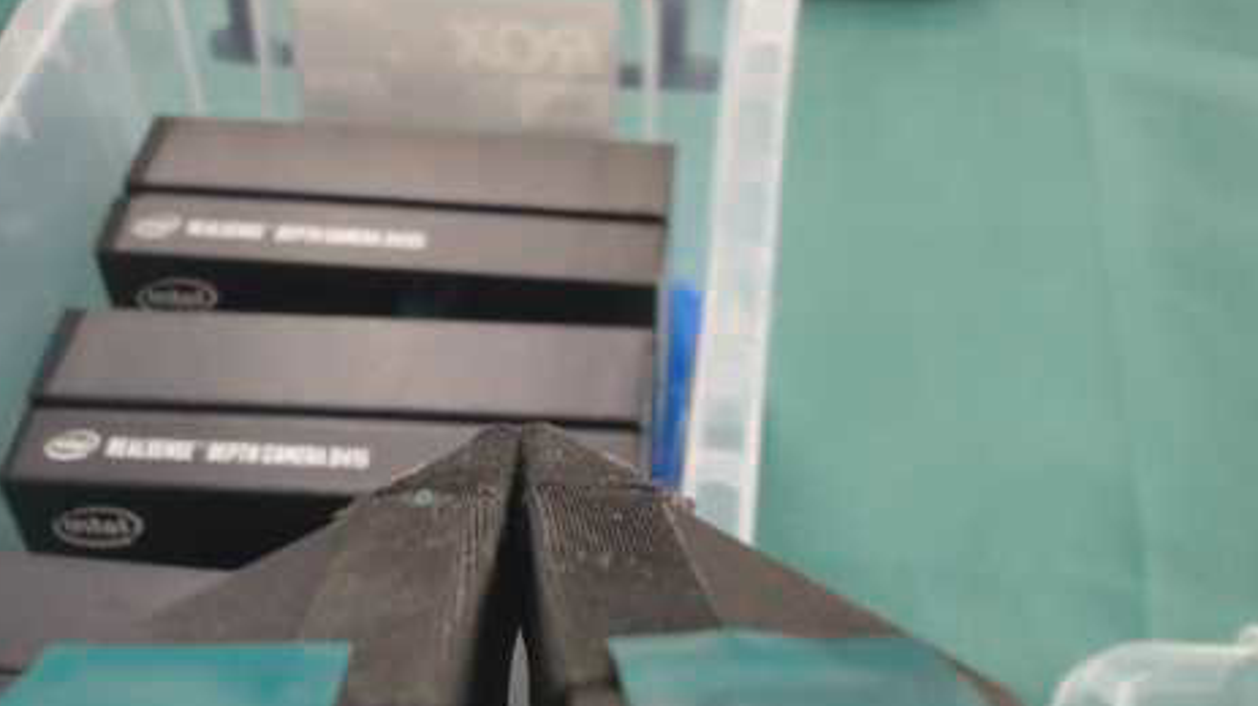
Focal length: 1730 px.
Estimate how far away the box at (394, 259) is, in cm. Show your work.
Actual size: about 13.5 cm
Edges: (99, 248), (661, 269)
Size in pixels = sqrt((661 - 99)^2 + (269 - 248)^2) = 562 px
Distance = focal length * actual size / size in pixels = 1730 * 13.5 / 562 = 41.6 cm
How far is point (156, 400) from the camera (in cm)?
38.4
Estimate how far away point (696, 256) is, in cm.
48.0
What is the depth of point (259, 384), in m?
0.386
